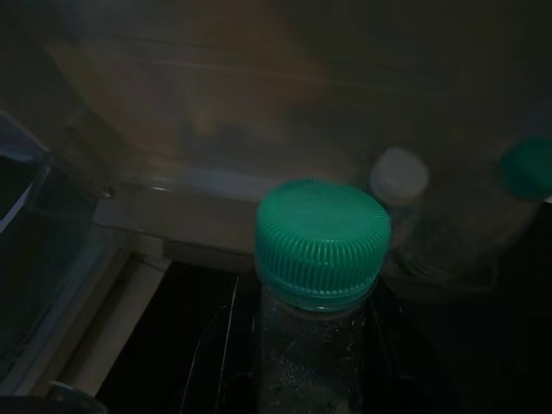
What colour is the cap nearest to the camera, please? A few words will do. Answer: Green
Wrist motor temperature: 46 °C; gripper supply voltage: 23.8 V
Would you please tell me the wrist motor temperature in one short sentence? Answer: The wrist motor temperature is 46 °C.
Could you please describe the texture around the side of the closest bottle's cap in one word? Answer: Ridged
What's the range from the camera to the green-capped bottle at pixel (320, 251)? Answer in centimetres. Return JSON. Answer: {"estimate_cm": 6.5}
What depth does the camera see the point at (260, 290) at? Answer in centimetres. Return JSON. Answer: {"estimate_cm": 8.1}
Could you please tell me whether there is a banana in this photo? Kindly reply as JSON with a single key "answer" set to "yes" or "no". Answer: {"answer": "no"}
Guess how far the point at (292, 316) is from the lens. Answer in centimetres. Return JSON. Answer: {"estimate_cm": 7.5}
